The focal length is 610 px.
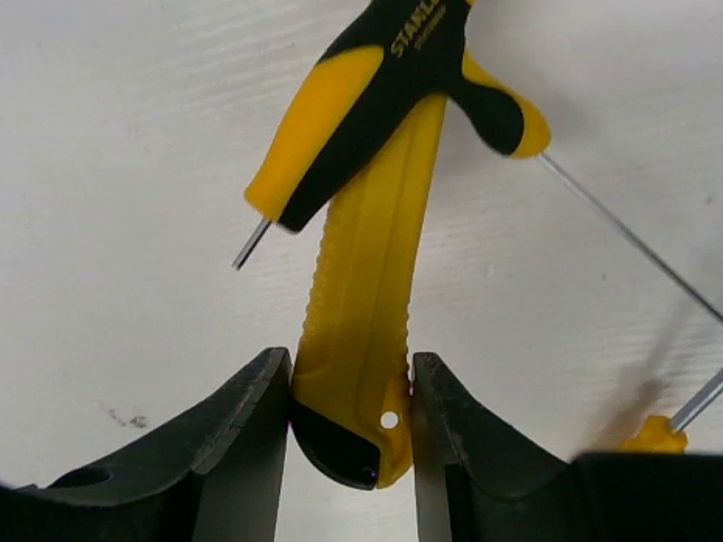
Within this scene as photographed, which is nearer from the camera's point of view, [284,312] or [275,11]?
[275,11]

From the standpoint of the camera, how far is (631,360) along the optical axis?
219 millimetres

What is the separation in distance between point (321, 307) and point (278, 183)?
0.099 ft

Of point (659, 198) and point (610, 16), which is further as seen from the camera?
point (659, 198)

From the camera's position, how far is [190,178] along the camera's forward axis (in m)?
0.21

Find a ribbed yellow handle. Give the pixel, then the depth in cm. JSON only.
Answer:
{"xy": [365, 270], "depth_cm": 13.9}

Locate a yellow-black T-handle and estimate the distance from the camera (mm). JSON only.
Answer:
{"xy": [401, 59], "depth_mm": 130}

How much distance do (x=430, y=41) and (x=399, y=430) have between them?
88mm

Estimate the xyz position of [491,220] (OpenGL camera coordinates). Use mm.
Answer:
(43, 17, -201)

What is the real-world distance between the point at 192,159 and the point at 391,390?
10.9 cm

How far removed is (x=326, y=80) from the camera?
12.9 cm

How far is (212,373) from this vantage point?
242mm

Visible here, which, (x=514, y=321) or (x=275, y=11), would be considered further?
(x=514, y=321)

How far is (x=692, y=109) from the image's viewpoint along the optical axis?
179mm

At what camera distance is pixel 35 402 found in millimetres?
259

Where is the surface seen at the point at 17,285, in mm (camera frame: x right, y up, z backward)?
(-131, -6, -233)

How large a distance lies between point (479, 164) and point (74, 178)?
13.7 centimetres

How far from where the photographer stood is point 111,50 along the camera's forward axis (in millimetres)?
190

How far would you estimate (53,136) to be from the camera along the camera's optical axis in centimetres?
20.5
